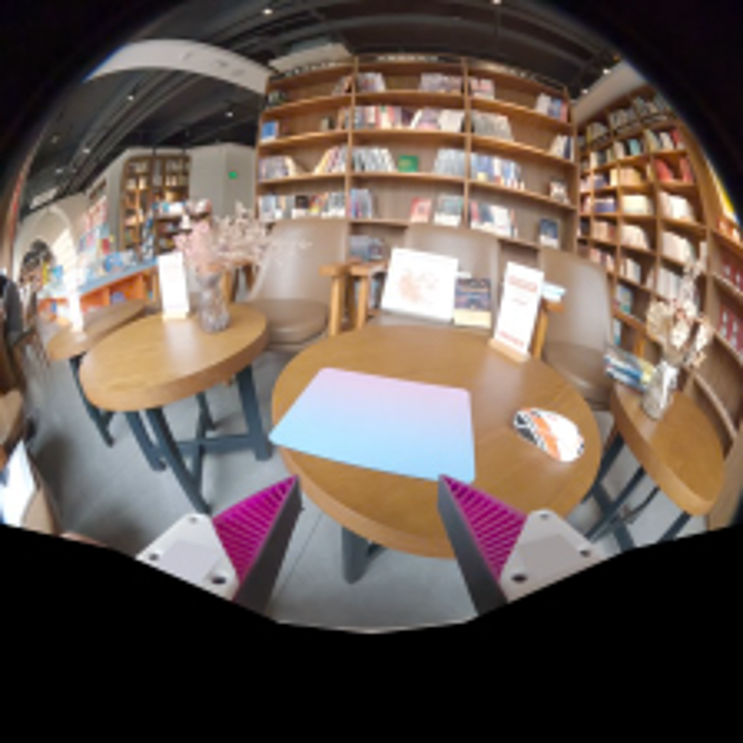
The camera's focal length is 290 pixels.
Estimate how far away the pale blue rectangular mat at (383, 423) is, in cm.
41.7
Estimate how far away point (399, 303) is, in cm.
115.6
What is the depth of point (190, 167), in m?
3.928
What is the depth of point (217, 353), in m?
0.550
